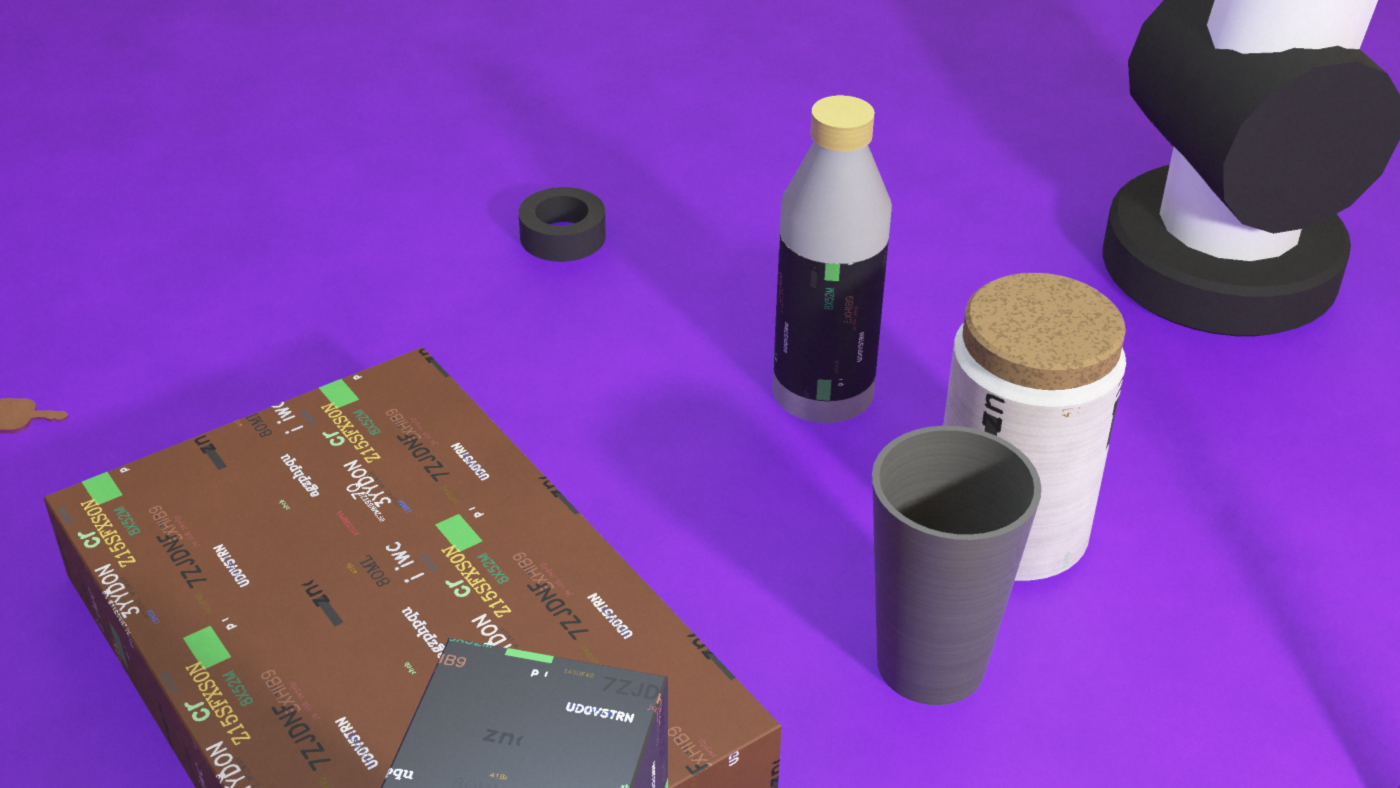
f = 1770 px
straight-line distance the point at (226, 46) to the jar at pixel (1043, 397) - 720 mm.
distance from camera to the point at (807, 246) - 871 mm.
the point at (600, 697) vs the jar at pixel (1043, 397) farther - The jar at pixel (1043, 397).
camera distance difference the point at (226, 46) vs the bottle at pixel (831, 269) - 371 mm.
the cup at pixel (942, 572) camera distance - 725 mm.
